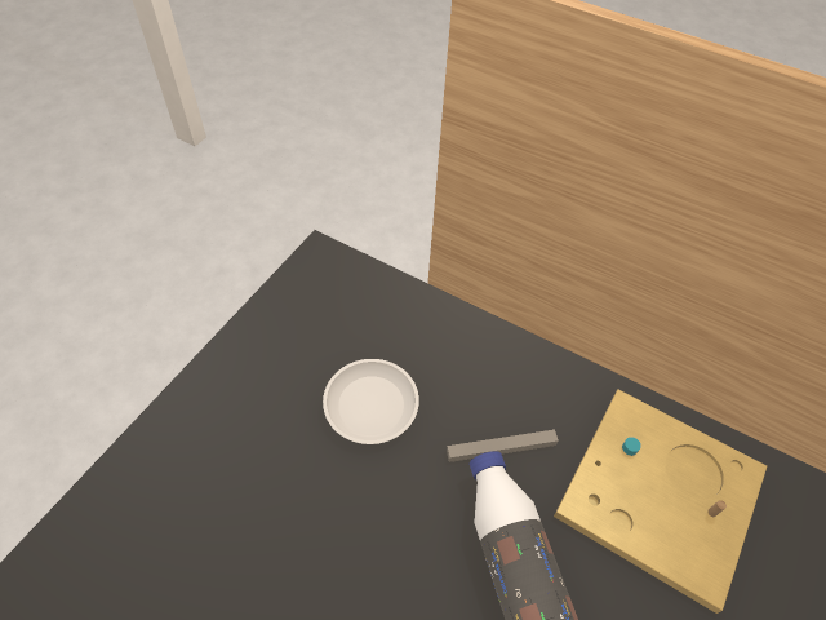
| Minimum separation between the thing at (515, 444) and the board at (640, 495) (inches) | 1.0 |
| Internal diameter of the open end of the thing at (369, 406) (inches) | 3.4 |
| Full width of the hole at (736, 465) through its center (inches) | 0.4 |
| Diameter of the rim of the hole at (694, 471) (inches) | 2.1 |
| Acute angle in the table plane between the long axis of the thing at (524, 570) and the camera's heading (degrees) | 18 |
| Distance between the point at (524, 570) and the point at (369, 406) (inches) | 8.4 |
